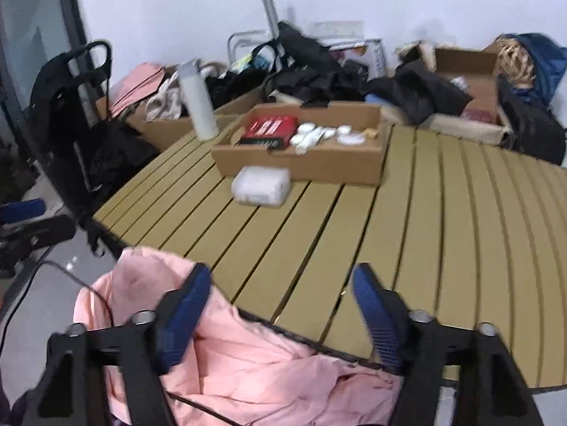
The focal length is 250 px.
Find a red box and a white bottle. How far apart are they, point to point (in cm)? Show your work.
Red box: pixel (270, 130), depth ≈ 55.8 cm
White bottle: pixel (200, 105), depth ≈ 60.5 cm
Gap in the image plane ≈ 20.6 cm
Depth gap = 60.5 - 55.8 = 4.7 cm
Total distance = √(gap in the image plane² + depth gap²) = √(20.6² + 4.7²) = 21.1 cm
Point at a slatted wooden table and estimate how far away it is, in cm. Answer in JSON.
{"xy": [451, 209], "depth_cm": 34.0}
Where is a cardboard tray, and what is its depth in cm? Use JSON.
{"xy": [303, 165], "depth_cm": 42.2}
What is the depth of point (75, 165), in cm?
79.8
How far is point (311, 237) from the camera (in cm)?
35.0
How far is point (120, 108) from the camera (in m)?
1.21
